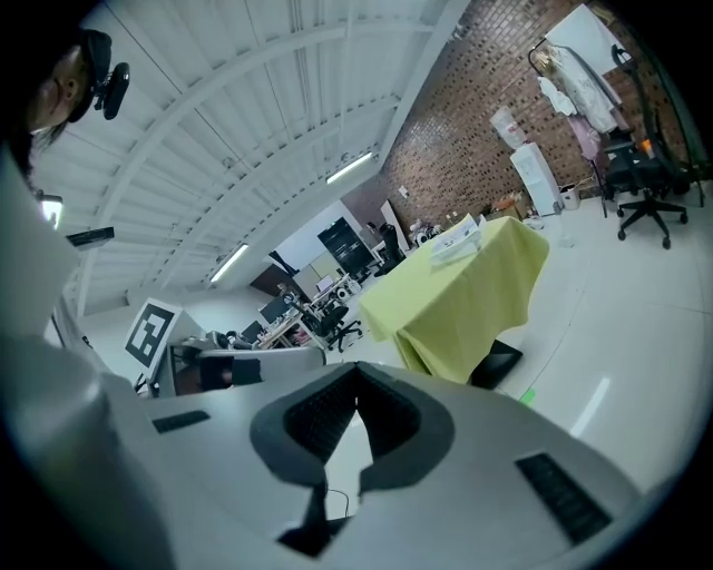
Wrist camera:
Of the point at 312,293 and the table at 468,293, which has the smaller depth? the table at 468,293
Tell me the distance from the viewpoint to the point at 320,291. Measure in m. 3.20 meters
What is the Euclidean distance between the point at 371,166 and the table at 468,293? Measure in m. 4.96 meters
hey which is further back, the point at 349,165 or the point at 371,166 the point at 371,166
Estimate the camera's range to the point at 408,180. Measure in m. 3.68 meters
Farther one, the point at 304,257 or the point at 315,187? the point at 304,257
